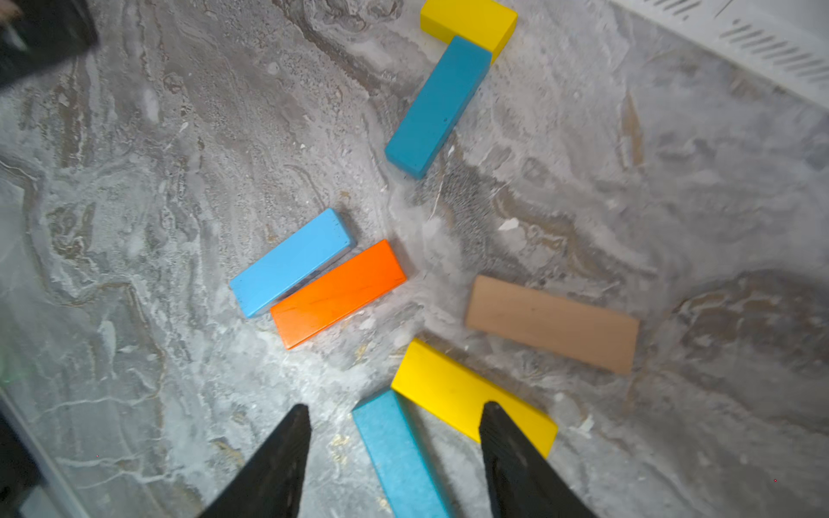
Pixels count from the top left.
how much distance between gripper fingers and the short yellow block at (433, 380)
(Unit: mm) 81 mm.
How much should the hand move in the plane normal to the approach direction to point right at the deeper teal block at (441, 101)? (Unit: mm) 27 mm to the right; 87 mm up.
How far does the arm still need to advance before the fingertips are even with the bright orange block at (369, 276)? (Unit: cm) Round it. 10 cm.
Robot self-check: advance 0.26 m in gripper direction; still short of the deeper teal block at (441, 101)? No.
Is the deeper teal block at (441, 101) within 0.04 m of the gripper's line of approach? No.
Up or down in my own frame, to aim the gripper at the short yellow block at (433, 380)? Down.
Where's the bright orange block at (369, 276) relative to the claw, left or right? Left.
